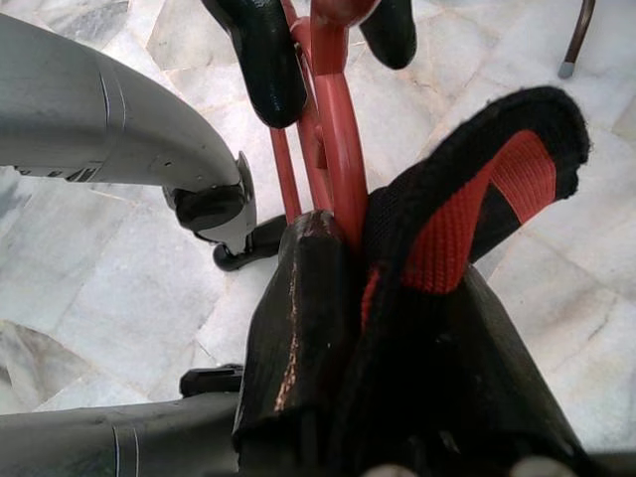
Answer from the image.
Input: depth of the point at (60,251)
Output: Maybe 89.0 centimetres.
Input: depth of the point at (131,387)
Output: Maybe 79.7 centimetres.
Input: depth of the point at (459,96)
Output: Maybe 86.3 centimetres.
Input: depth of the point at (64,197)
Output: Maybe 92.2 centimetres.
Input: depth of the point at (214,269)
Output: Maybe 83.5 centimetres.
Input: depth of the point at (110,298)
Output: Maybe 84.8 centimetres.
